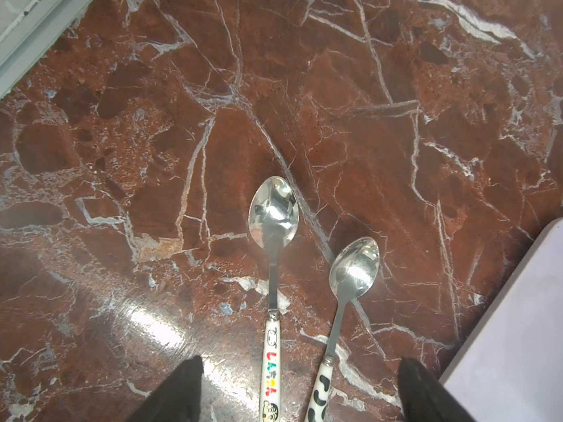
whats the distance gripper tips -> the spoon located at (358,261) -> 0.112 m.
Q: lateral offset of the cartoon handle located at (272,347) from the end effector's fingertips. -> Roughly 0.020 m to the left for the cartoon handle located at (272,347).
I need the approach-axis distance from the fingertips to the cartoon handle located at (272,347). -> Around 0.078 m forward.
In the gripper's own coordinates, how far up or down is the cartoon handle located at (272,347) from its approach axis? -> For the arm to point straight at the cartoon handle located at (272,347), its up/down shift in the gripper frame is 0.083 m down.
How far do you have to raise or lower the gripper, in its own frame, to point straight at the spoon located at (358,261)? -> The gripper's vertical error to the spoon located at (358,261), expressed in its own frame, is 0.027 m down.
